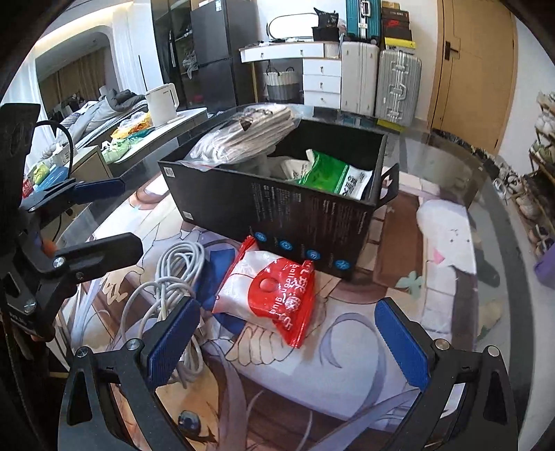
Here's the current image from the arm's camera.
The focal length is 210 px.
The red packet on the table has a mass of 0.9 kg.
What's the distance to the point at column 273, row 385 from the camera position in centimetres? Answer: 10.8 centimeters
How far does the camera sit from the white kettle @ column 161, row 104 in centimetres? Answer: 78.0 centimeters
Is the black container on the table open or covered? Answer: Open at the top
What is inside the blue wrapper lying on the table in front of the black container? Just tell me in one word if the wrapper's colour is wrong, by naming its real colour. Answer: Red
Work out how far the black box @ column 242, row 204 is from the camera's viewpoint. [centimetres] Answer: 14.2 centimeters
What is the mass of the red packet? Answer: The red packet has a mass of 0.9 kg.
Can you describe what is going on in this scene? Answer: A black container holding a few packages sits on a glass-topped table with a colourful patterned surface, with a red packet and a bundled pale cord in front of it. Dark gripper parts reach in from the edges of the view. Behind the table is a room with suitcases, white drawers, a wooden door and shelves of shoes.
